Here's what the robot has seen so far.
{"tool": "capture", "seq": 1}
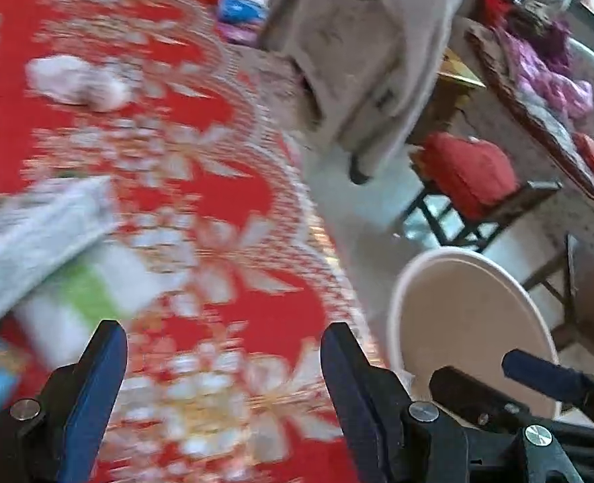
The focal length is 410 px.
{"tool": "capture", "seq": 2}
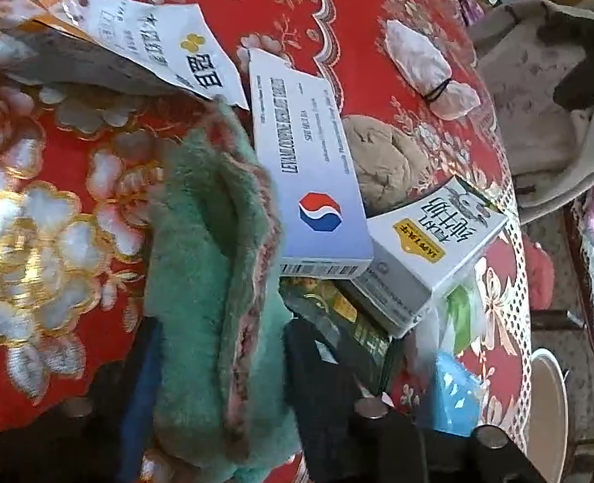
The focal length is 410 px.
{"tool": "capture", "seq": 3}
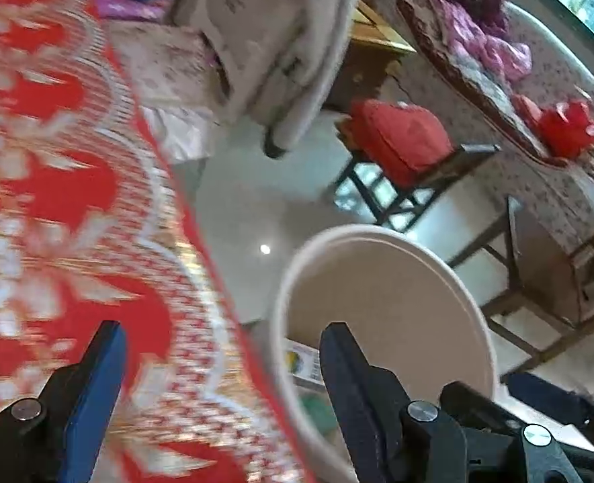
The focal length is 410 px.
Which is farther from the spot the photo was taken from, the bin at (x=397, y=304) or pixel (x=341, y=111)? pixel (x=341, y=111)
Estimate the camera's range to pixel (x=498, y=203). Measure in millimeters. 2066 mm
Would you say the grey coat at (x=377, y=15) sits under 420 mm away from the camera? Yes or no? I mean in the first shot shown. no
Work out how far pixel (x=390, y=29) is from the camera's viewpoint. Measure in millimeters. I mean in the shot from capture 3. 1743 mm
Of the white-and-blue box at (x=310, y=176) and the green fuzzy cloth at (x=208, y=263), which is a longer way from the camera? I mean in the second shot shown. the white-and-blue box
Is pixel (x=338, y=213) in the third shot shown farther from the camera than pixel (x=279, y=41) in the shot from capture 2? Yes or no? yes
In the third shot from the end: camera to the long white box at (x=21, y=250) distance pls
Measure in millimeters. 172 mm
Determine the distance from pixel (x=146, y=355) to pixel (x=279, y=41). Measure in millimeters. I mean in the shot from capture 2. 214 mm
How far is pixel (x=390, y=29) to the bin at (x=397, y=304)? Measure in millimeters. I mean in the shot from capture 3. 1683 mm
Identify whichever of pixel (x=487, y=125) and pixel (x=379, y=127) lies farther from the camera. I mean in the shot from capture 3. pixel (x=487, y=125)
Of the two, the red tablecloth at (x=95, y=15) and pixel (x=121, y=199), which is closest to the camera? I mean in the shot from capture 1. pixel (x=121, y=199)
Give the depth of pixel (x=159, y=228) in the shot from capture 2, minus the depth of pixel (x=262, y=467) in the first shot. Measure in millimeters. -80 mm
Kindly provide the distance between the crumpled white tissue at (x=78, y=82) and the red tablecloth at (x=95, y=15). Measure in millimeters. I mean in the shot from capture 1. 183 mm
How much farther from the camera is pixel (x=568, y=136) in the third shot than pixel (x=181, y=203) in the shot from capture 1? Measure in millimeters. 1552 mm
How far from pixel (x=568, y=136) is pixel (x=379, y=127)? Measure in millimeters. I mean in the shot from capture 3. 1361 mm
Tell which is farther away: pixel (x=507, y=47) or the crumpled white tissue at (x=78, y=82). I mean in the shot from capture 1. pixel (x=507, y=47)
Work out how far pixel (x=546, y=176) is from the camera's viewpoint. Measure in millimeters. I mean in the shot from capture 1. 1944 mm
